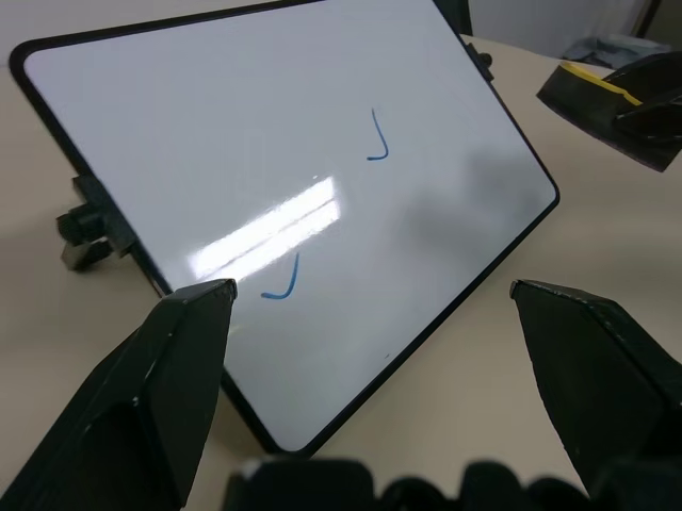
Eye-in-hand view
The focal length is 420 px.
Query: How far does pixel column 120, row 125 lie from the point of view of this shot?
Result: roughly 18.3 centimeters
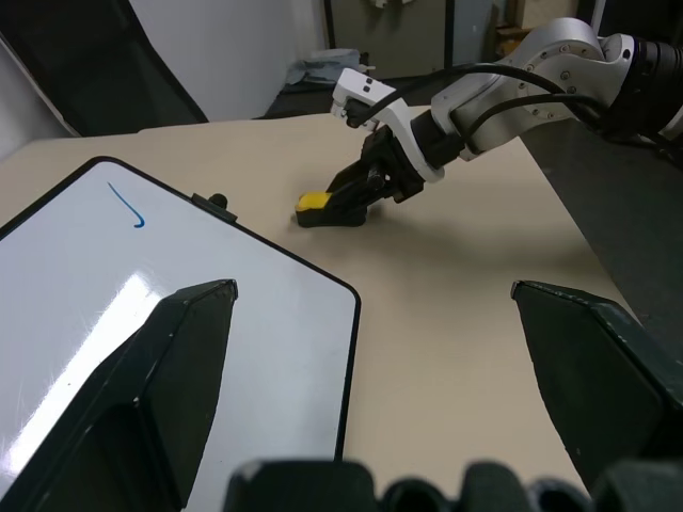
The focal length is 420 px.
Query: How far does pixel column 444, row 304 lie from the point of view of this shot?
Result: roughly 32.0 centimeters
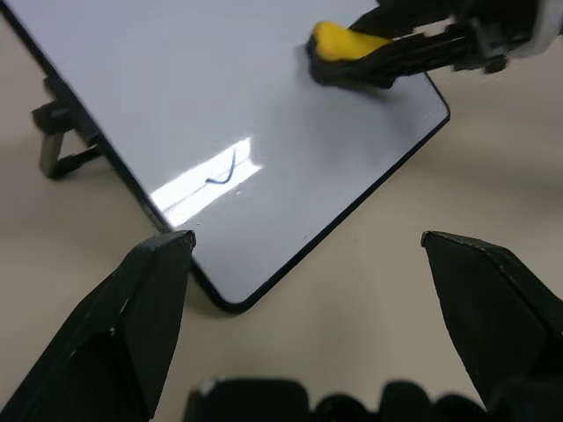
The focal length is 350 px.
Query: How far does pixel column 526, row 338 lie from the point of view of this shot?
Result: roughly 6.2 centimeters
